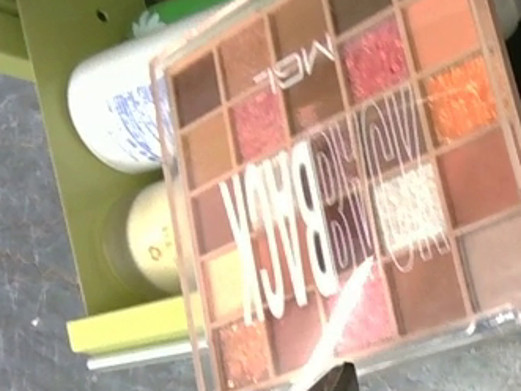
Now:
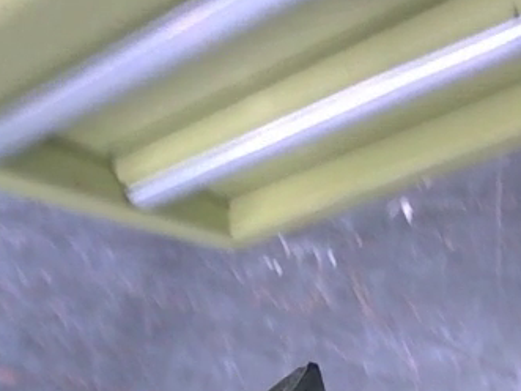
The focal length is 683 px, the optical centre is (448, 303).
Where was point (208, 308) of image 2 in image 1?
hidden
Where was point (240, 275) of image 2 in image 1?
hidden
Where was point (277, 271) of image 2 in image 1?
hidden
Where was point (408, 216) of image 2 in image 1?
hidden
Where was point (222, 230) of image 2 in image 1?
hidden
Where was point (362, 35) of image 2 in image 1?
out of view
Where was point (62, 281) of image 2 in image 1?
out of view
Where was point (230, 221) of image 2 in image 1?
hidden
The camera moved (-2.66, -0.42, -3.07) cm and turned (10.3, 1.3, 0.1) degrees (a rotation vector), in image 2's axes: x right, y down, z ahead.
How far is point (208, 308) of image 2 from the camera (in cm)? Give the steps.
Same point in image 1: hidden, so can't triangulate
Depth by eye ≈ 33.8 cm
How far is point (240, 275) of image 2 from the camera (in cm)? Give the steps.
Same point in image 1: hidden, so can't triangulate
Depth by eye ≈ 33.1 cm
